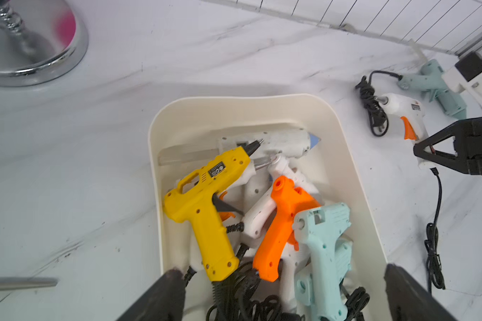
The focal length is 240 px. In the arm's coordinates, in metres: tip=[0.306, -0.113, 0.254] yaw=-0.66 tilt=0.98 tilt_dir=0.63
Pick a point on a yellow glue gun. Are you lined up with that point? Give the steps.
Yellow glue gun: at (184, 206)
Spot straight below the gripper: (211, 270)
Gap right in the picture ≈ -0.034 m
Gap up in the picture ≈ 0.060 m
Picture right, in the arm's axes = (cos(yaw), sin(yaw)) = (cos(-0.66), sin(-0.66)) = (0.790, -0.613)
Picture up, in the arm's axes = (-sin(yaw), cos(yaw)) = (0.613, 0.790)
Move = gap right × picture right + gap up × picture up = -0.034 × (0.790, -0.613) + 0.060 × (0.613, 0.790) = (0.010, 0.068) m
Target = tip + move = (0.306, -0.113) + (0.010, 0.068) = (0.316, -0.045) m
Length of the move = √(0.010² + 0.068²) = 0.069 m
Lined up (within 0.02 m)? 0.069 ≥ 0.02, so no
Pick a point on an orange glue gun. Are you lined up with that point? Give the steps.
Orange glue gun: at (294, 200)
Spot straight below the gripper: (211, 270)
Gap right in the picture ≈ 0.090 m
Gap up in the picture ≈ 0.071 m
Picture right, in the arm's axes = (cos(yaw), sin(yaw)) = (cos(-0.66), sin(-0.66)) = (0.790, -0.613)
Picture up, in the arm's axes = (-sin(yaw), cos(yaw)) = (0.613, 0.790)
Move = gap right × picture right + gap up × picture up = 0.090 × (0.790, -0.613) + 0.071 × (0.613, 0.790) = (0.115, 0.001) m
Target = tip + move = (0.306, -0.113) + (0.115, 0.001) = (0.421, -0.112) m
Length of the move = √(0.115² + 0.001²) = 0.115 m
Lined up (within 0.02 m)? 0.115 ≥ 0.02, so no
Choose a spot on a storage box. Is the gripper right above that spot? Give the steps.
Storage box: at (192, 120)
Spot straight below the gripper: (211, 270)
Gap right in the picture ≈ -0.041 m
Gap up in the picture ≈ 0.175 m
Picture right, in the arm's axes = (cos(yaw), sin(yaw)) = (cos(-0.66), sin(-0.66)) = (0.790, -0.613)
Picture up, in the arm's axes = (-sin(yaw), cos(yaw)) = (0.613, 0.790)
Move = gap right × picture right + gap up × picture up = -0.041 × (0.790, -0.613) + 0.175 × (0.613, 0.790) = (0.075, 0.163) m
Target = tip + move = (0.306, -0.113) + (0.075, 0.163) = (0.381, 0.050) m
Length of the move = √(0.075² + 0.163²) = 0.179 m
Lined up (within 0.02 m)? 0.179 ≥ 0.02, so no
